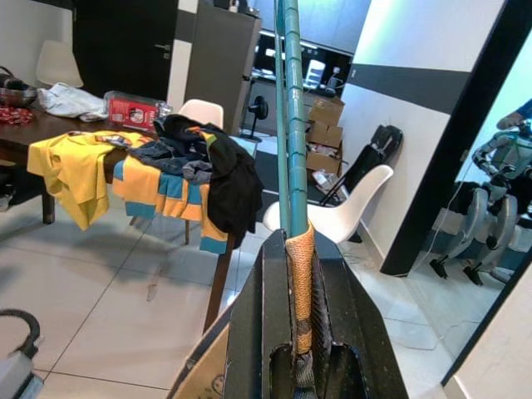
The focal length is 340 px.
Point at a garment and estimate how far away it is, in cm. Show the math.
Position in the image: (196, 170)
Edge pixels: (183, 172), (211, 172)
Size in the image = 211 - 183 = 28 px
Actual size ≈ 8.1 cm
Distance = focal length * actual size / size in the image = 340 * 8.1 / 28 = 98.4 cm
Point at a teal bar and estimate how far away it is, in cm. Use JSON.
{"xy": [300, 169], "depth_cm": 9.6}
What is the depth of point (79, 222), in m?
1.04
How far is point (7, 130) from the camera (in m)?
1.01
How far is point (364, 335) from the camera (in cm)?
6.8
